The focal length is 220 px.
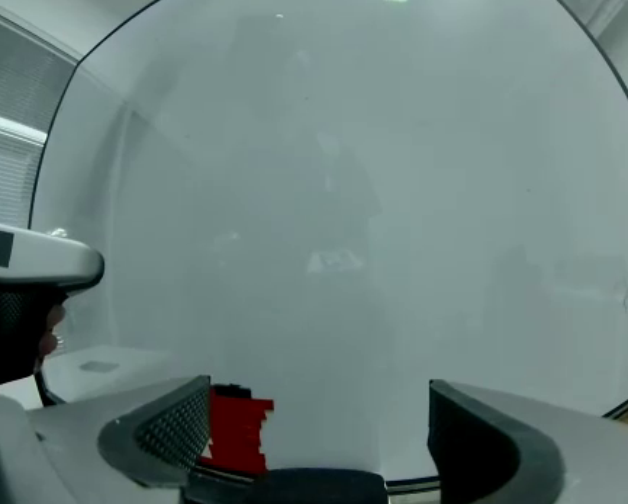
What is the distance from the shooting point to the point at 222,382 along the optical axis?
0.15 meters

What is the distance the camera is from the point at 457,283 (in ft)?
0.44

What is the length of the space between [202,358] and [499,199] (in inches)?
10.61

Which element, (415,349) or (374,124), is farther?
(374,124)

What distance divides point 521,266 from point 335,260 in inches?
5.60

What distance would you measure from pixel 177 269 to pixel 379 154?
18.8 cm

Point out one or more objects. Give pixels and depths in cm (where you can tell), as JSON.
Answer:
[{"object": "red block", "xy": [238, 432], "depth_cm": 14.7}, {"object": "whiteboard", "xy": [361, 175], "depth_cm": 15.5}, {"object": "eraser", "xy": [315, 494]}]

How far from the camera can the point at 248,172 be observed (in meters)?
0.17

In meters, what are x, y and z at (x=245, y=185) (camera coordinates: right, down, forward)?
(-0.054, -0.054, 0.170)

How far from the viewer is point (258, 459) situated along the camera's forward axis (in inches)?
5.55

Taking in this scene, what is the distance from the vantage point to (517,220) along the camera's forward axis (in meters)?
0.13

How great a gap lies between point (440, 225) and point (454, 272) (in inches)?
1.34

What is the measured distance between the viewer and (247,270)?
162 millimetres

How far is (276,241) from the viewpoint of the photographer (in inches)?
6.31

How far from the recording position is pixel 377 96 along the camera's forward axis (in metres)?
0.16

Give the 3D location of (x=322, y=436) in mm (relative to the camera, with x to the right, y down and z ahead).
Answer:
(6, 144, 136)

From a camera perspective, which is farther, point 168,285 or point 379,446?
point 168,285
